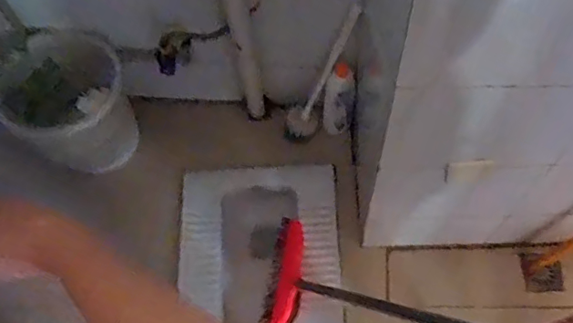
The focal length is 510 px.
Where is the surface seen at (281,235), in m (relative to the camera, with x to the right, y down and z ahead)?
(-0.010, 0.198, 1.365)

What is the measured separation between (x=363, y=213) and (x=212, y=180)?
0.410 metres

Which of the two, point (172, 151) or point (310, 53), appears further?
point (172, 151)

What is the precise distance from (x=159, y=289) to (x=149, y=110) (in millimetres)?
487

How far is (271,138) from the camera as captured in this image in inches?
61.03

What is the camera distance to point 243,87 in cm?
140.3

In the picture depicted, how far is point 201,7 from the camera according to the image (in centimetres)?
117.6

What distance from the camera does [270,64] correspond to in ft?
4.372

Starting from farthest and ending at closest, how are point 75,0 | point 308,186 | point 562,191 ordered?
point 308,186 → point 75,0 → point 562,191

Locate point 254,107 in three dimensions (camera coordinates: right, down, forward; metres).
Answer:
(-0.085, -0.150, 1.475)

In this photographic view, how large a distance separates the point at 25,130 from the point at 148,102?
306mm

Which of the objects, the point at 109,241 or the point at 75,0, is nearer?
the point at 75,0

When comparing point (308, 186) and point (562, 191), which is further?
point (308, 186)

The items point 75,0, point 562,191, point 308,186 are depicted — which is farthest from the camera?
point 308,186

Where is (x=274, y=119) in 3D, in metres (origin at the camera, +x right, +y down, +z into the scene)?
(-0.031, -0.120, 1.540)

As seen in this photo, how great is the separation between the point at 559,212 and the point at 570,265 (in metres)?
0.217

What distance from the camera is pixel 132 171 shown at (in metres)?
1.457

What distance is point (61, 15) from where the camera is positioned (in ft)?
4.192

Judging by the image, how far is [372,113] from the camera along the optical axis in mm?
1411

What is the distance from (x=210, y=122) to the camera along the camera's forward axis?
5.008 ft

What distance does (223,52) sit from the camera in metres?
1.299

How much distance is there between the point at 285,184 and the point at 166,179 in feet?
1.139

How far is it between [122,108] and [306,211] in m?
0.566
